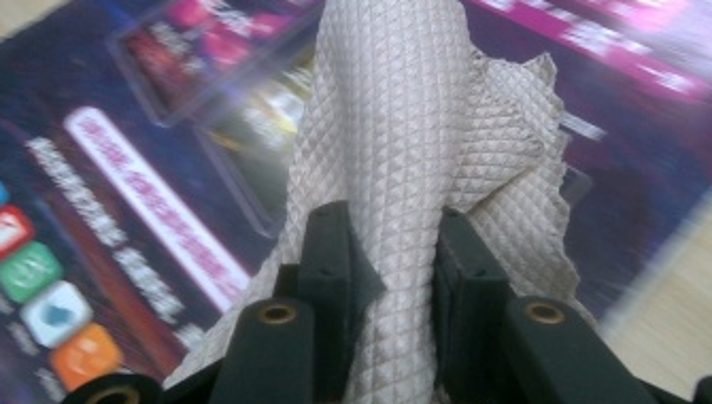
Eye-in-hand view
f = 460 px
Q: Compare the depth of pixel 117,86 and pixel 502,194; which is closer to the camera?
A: pixel 502,194
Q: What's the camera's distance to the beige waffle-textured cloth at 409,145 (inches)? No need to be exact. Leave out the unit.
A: 3
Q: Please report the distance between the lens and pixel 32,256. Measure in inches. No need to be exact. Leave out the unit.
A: 5
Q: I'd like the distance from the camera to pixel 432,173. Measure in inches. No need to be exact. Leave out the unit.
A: 3
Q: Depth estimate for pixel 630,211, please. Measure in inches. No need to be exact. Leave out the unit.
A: 5
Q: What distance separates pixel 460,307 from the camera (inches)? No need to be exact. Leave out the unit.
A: 3
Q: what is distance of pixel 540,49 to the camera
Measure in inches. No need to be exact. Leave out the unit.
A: 6
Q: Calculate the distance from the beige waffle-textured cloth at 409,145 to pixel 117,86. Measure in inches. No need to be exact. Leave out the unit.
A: 4
